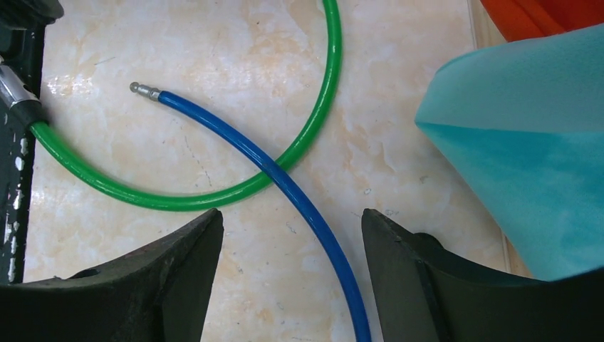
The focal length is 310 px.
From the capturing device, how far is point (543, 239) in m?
0.182

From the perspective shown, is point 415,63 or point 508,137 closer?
point 508,137

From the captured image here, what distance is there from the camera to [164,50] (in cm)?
27.5

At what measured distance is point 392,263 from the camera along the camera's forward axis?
0.103 m

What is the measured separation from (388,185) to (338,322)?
116 mm

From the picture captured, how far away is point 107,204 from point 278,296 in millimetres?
166

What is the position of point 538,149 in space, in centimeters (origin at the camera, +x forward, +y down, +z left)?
(18.5, -1.4, -14.4)

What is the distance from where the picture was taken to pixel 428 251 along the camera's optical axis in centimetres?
9.3

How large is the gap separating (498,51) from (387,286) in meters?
0.119

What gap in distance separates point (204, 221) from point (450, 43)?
0.252m

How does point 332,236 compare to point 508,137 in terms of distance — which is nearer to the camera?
point 508,137

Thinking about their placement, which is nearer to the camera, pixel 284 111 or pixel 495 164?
pixel 495 164

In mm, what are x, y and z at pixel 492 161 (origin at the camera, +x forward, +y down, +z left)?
(192, -7, -119)

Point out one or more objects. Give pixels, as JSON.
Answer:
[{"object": "blue cable", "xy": [314, 221]}]

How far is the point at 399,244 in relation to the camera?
98mm

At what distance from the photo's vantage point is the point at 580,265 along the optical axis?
17.8cm

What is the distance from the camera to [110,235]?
26.0cm

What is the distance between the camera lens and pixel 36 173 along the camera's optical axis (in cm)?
26.9
